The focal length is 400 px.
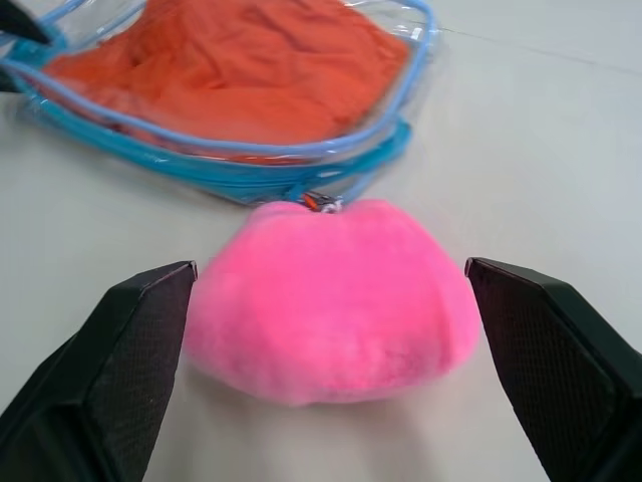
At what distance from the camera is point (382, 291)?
0.121m

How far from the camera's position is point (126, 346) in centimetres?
6.4

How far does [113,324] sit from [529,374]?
0.075 meters

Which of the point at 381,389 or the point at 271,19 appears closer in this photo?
the point at 381,389

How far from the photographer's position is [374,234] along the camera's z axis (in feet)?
0.447

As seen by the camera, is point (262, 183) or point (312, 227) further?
point (262, 183)

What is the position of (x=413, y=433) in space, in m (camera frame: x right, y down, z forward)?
(0.032, 0.063, 0.127)

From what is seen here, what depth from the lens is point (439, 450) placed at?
4.85 inches

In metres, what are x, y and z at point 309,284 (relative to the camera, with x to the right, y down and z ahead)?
(-0.001, 0.013, 0.115)

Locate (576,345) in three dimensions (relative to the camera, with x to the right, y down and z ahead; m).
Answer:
(0.042, 0.017, 0.062)

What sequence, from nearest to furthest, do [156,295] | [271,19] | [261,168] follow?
1. [156,295]
2. [261,168]
3. [271,19]

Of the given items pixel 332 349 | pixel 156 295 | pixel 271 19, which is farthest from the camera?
pixel 271 19

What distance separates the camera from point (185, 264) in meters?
0.096

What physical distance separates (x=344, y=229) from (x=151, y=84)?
15.6 centimetres

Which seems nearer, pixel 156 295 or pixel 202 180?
pixel 156 295

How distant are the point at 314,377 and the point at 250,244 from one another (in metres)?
0.046

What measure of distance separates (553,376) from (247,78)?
0.682 feet

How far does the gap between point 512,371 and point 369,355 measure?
0.040 m

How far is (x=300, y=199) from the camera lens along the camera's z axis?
0.593 ft

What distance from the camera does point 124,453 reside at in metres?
0.062

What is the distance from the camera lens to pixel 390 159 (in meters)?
0.211

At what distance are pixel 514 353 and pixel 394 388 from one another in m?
0.043

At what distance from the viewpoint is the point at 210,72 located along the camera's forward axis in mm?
223
